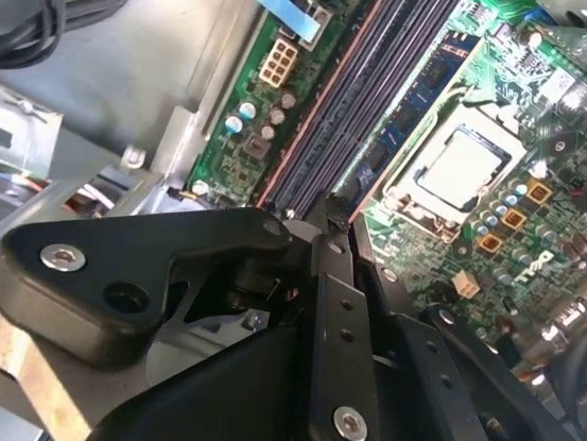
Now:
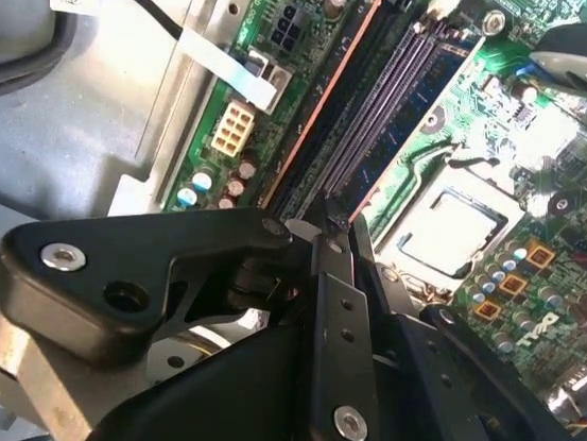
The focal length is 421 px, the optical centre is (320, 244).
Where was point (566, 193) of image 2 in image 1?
[564, 136]
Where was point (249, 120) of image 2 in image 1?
[294, 55]
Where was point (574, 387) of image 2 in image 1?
[565, 322]
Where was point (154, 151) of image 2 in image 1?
[203, 86]
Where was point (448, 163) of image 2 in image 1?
[461, 102]
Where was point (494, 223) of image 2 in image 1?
[499, 160]
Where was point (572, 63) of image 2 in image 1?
[570, 0]
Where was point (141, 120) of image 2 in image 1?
[193, 58]
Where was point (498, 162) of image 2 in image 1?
[505, 103]
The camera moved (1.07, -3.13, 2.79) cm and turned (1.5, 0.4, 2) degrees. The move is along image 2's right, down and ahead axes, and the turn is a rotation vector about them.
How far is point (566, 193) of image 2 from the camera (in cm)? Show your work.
Match in image 1: (564, 136)
Lens distortion: small
Corrected for the turn = (564, 136) rotated by (-1.5, -0.4, -2) degrees = (555, 140)
Shift in y = 140 - 193 = -53 px
Pixels from centre = 140 - 244 = -104 px
Depth = (focal length * move down - pixels from centre * move ahead) / shift = (421 * (-3.13) - (-104) * 2.79) / (-53) = (-1317.73 - (-290.16)) / (-53) = -1027.57 / (-53) = 19.4 cm
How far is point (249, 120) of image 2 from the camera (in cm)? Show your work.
Match in image 1: (294, 55)
Lens distortion: small
Corrected for the turn = (294, 55) rotated by (-1.5, -0.4, -2) degrees = (285, 69)
Shift in y = 69 - 120 = -51 px
Pixels from centre = 69 - 244 = -175 px
Depth = (focal length * move down - pixels from centre * move ahead) / shift = (421 * (-3.13) - (-175) * 2.79) / (-51) = (-1317.73 - (-488.25)) / (-51) = -829.48 / (-51) = 16.3 cm
